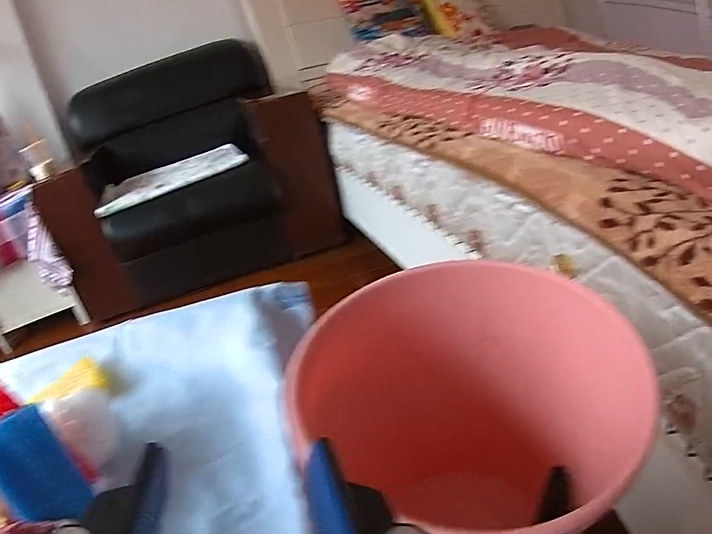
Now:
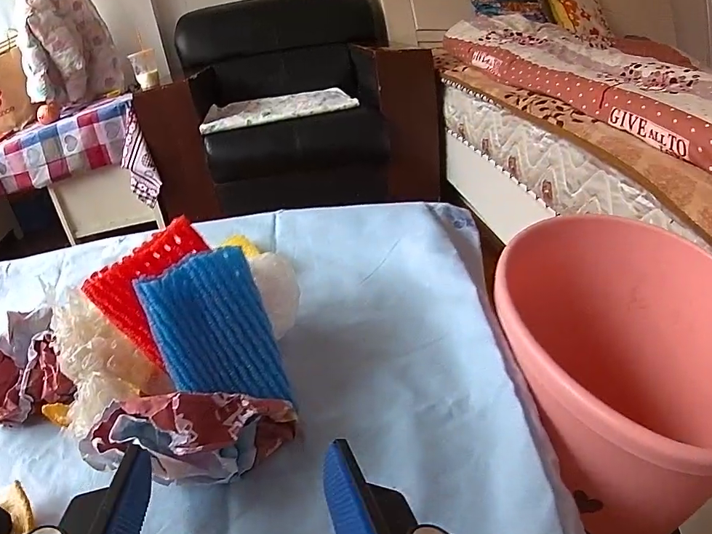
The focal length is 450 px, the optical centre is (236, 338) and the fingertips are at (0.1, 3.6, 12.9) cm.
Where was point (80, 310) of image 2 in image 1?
out of view
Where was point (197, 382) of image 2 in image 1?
[30, 513]
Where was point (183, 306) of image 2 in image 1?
[5, 458]
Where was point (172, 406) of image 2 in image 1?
out of view
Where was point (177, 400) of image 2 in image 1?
[9, 533]
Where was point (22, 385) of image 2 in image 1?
out of view
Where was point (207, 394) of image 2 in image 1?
[35, 524]
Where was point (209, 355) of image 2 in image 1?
[34, 492]
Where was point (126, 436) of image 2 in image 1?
out of view
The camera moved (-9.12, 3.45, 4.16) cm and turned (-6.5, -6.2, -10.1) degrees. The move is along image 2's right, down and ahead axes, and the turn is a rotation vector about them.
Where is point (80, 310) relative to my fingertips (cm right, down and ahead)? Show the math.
Match in image 1: out of view, so can't triangulate
Depth ~ 24.8 cm
Right of the camera ~ -9.0 cm
Down from the camera ~ -1.6 cm
Offset = (right, down, depth) - fingertips = (-9.0, -1.6, 24.8) - (0.1, 3.6, 12.9) = (-9.1, -5.2, 11.9) cm
Between the fingers? no
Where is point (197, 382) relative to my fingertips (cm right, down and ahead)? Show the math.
Match in image 1: (30, 513)
Lens distortion: too large to triangulate
Depth ~ 21.0 cm
Right of the camera = (x - centre x) * depth / focal length = (197 - 236) * 21.0 / 450 = -1.8 cm
Down from the camera = (y - centre y) * depth / focal length = (382 - 338) * 21.0 / 450 = 2.1 cm
Offset = (right, down, depth) - fingertips = (-1.8, 2.1, 21.0) - (0.1, 3.6, 12.9) = (-1.9, -1.5, 8.1) cm
Between the fingers? no
